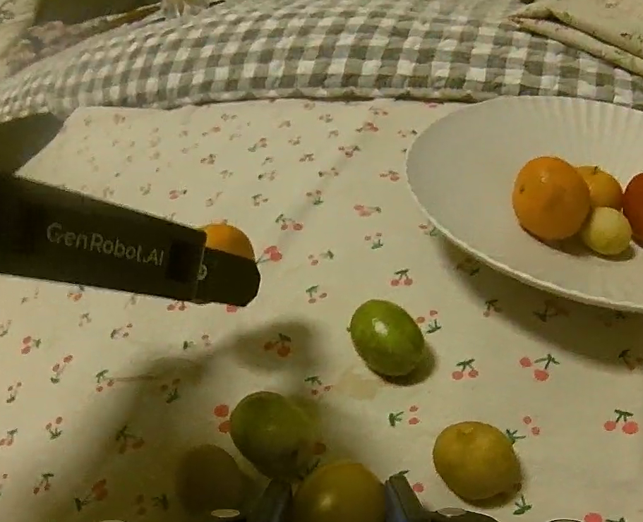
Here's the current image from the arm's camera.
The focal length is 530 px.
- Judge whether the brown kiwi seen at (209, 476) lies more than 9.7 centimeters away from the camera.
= yes
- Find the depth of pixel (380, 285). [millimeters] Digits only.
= 262
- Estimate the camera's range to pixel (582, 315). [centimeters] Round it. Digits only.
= 22
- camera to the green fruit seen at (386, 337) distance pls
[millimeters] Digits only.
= 207
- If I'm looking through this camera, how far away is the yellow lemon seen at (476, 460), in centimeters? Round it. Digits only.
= 16
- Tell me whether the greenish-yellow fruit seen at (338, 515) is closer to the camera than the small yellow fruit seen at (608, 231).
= yes
